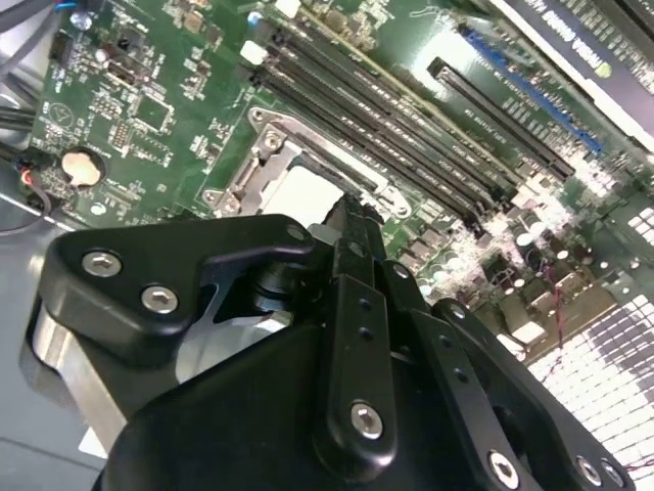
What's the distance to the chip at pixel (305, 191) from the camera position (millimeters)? Roughly 217 millimeters.
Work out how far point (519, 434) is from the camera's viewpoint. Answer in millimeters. I'd estimate 88 millimeters.
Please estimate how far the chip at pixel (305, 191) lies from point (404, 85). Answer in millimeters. About 72 millimeters apart.
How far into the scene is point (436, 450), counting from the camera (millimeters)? That's 71 millimeters.
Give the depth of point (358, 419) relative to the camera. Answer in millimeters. Estimated at 63 millimeters.
